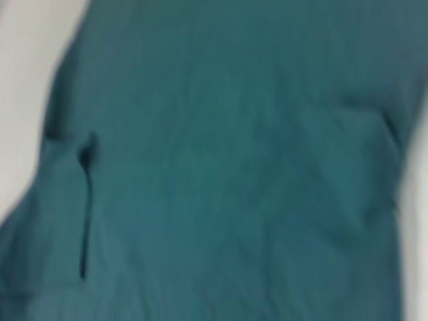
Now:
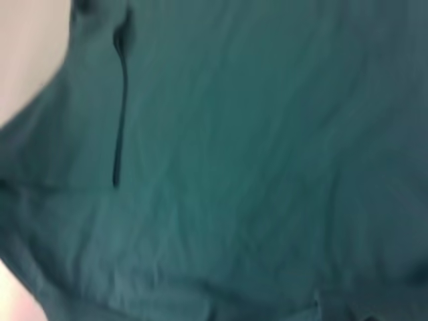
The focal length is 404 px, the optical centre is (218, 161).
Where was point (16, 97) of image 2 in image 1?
out of view
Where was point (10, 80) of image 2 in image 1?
out of view
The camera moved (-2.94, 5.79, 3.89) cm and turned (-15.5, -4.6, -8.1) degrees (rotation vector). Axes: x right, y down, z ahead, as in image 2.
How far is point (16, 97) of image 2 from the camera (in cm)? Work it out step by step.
Match in image 1: out of view, so can't triangulate
Depth by eye ~ 57.5 cm
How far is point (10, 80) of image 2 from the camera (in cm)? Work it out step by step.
Match in image 1: out of view, so can't triangulate
Depth by eye ~ 59.9 cm
